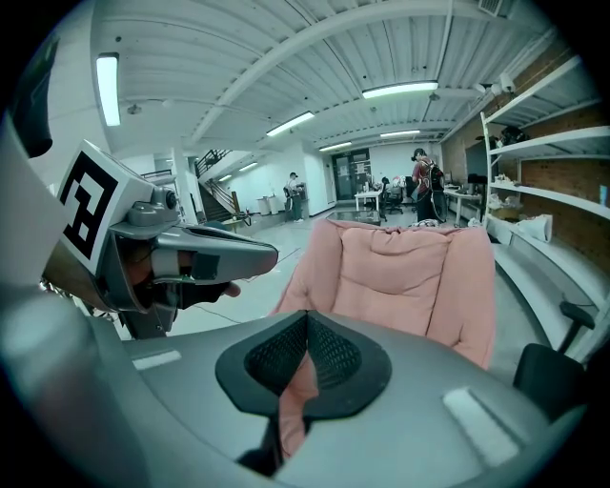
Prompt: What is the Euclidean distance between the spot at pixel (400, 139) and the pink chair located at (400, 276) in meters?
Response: Roughly 6.36 meters.

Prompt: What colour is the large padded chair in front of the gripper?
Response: Pink

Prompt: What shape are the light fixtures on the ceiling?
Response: Long, narrow strips

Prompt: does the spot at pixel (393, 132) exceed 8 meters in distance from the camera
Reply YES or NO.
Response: NO.

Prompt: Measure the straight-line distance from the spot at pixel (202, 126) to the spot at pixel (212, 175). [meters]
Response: Roughly 3.36 meters.

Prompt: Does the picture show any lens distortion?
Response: Yes, strong fisheye distortion

